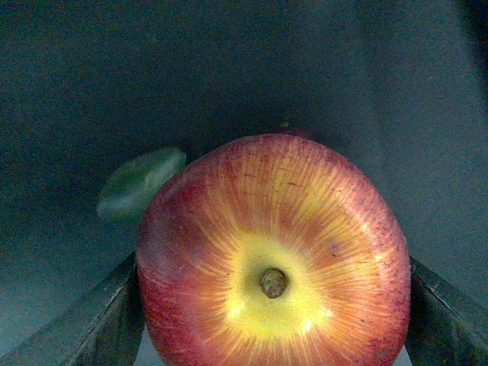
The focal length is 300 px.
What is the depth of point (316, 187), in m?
0.065
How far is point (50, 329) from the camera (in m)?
0.063
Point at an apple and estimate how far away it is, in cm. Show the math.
Location: (271, 255)
Opposite edges: (136, 249), (406, 249)
Size in pixels = 406 - 136 = 270 px
True size ≈ 6.5 cm
Distance from the camera = focal length · true size / size in pixels = 300 · 6.5 / 270 = 7.2 cm
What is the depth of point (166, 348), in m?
0.070
